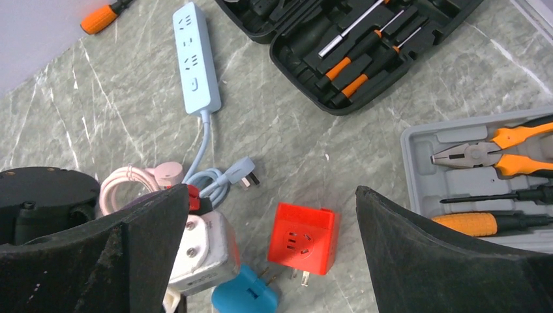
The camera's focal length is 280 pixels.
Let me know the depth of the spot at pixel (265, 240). Approximately 345mm.
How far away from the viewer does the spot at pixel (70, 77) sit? Roughly 517mm from the viewpoint.
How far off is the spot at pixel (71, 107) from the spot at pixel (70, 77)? 61mm
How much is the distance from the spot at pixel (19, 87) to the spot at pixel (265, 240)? Around 597mm.
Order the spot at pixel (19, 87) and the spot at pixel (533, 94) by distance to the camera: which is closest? The spot at pixel (533, 94), by the look of it.
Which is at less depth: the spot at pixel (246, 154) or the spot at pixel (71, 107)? The spot at pixel (246, 154), I think.
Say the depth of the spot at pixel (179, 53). Looks like 411mm.
